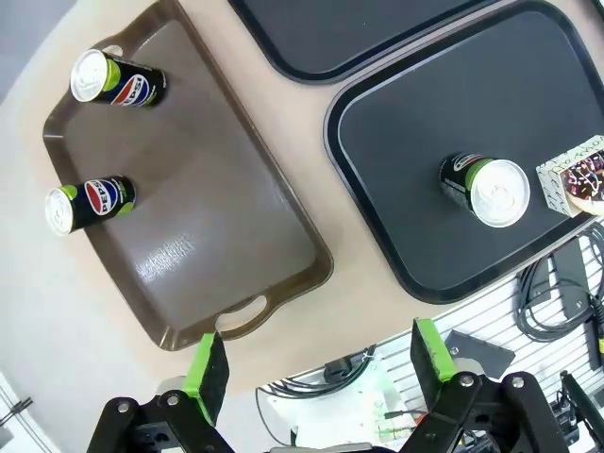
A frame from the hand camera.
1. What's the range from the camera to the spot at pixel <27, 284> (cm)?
51.7 cm
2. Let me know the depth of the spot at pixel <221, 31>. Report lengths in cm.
33.9 cm
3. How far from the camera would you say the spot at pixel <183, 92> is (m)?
0.363 m
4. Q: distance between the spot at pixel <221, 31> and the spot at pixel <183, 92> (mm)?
84 mm
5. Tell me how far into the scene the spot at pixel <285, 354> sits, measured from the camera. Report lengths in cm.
43.4 cm
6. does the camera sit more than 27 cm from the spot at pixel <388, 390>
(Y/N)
Y
